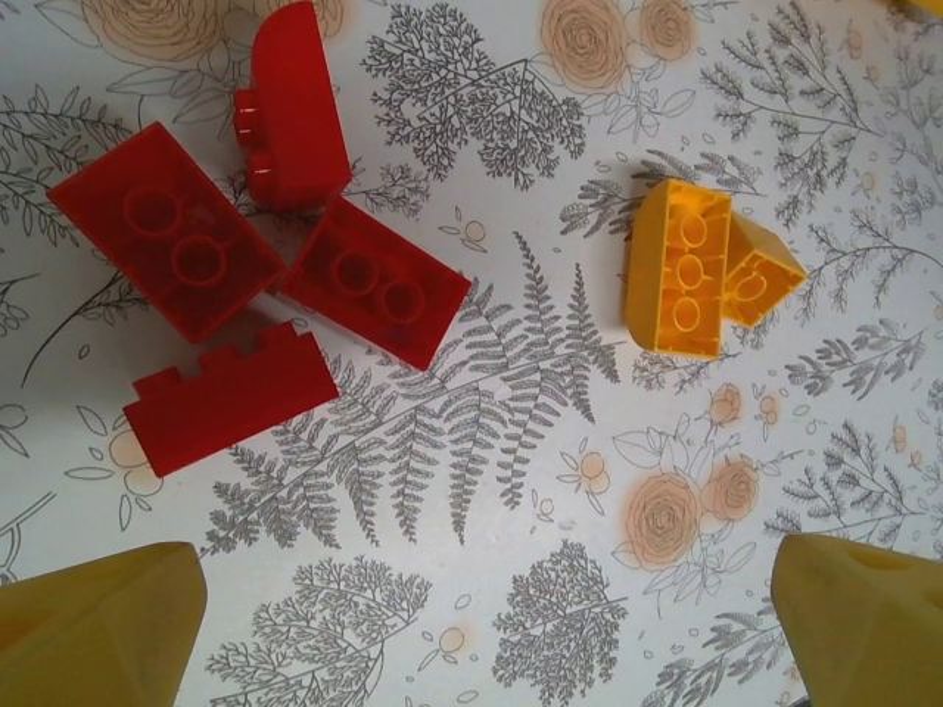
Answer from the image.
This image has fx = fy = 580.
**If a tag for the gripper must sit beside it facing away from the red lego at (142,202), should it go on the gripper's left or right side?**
right

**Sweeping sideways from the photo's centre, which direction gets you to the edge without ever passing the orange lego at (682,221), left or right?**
left

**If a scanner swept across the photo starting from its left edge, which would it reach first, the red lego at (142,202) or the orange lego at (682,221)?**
the red lego

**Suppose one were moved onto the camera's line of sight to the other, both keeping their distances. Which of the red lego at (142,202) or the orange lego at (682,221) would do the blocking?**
the red lego

